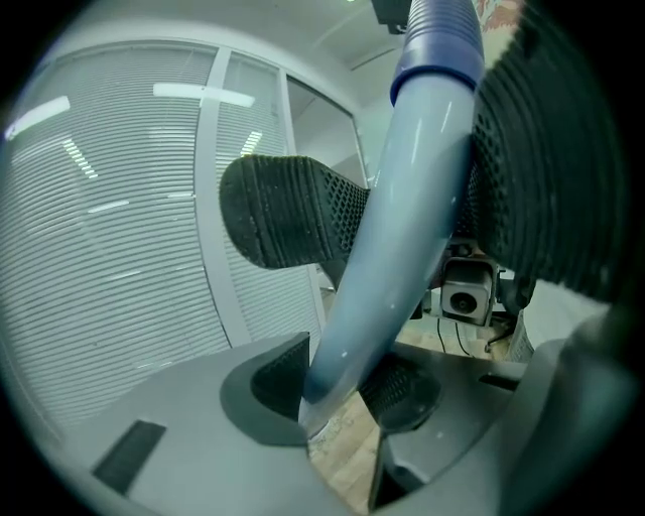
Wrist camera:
which one closer to camera, the point at (289,325) or the point at (204,343)?
the point at (204,343)
How much is the distance from the point at (419,337) to the point at (196,184) (inches)?
80.9 inches
Can you tell how far the point at (447,340) is from the camera (inches)?
45.8 inches
Say which is nearer to the lens: the point at (300,289) or the point at (419,337).
the point at (300,289)
